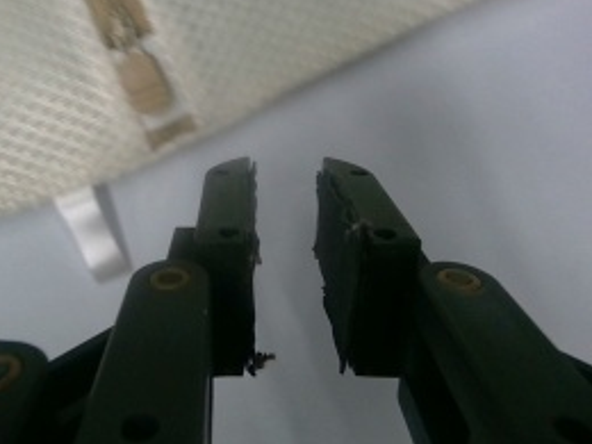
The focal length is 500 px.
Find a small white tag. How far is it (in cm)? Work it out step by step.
Pixel: (78, 206)
Opposite edges: (72, 193), (111, 273)
Size in pixels = sqrt((111 - 72)**2 + (273 - 193)**2) = 89 px
Real size ~ 2.7 cm
Depth = focal length * real size / size in pixels = 500 * 2.7 / 89 = 15.2 cm
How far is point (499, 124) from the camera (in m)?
0.16
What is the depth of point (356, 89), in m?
0.16
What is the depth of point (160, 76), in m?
0.15
